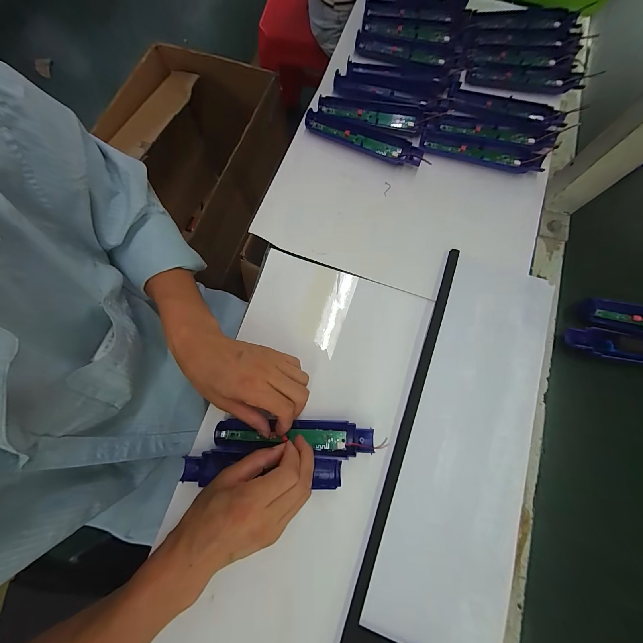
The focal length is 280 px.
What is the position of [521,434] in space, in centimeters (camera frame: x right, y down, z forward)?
(22.8, 12.9, 32.0)

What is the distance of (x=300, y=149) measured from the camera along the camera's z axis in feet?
1.36

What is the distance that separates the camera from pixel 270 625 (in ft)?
0.93

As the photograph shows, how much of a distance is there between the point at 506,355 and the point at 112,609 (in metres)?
0.47

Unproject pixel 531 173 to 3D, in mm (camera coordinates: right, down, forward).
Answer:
(300, -212, 402)

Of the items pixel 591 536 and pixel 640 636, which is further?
pixel 591 536

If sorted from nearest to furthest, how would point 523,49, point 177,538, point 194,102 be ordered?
1. point 177,538
2. point 523,49
3. point 194,102

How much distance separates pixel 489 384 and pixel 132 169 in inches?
18.36

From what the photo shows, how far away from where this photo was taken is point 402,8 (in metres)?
0.47

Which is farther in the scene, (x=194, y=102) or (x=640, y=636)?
(x=194, y=102)

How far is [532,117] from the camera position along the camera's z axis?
0.43m

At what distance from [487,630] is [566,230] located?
0.49 meters

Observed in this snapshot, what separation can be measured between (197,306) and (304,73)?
3.532 feet

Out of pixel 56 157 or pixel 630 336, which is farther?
pixel 630 336

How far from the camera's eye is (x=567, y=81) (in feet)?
1.46

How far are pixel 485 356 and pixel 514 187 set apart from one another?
0.25 metres

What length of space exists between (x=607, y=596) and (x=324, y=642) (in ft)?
1.04

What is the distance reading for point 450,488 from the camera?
0.31m

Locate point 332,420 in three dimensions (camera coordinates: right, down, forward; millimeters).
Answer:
(13, 113, 320)

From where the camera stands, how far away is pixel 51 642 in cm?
23.9

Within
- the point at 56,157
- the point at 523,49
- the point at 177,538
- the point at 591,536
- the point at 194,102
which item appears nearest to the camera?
the point at 56,157

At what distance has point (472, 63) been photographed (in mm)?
449

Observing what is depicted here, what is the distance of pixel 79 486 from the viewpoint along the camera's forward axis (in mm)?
295
